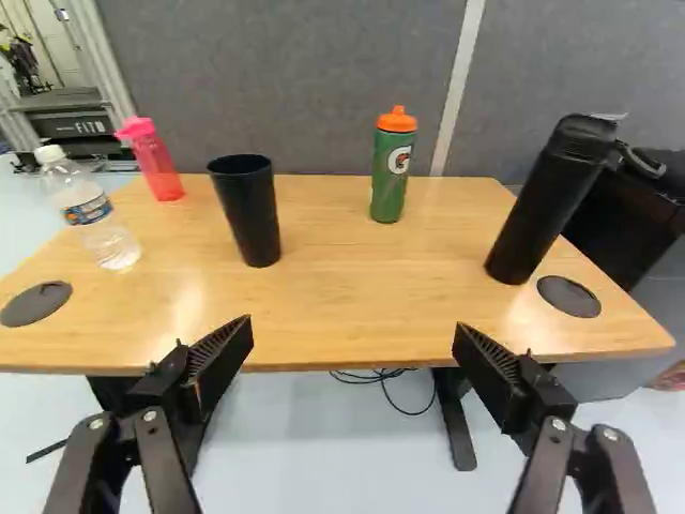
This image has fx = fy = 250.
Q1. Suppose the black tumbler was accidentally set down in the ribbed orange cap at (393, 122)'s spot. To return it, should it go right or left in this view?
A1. left

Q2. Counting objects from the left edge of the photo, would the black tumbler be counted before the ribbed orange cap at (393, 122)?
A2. yes

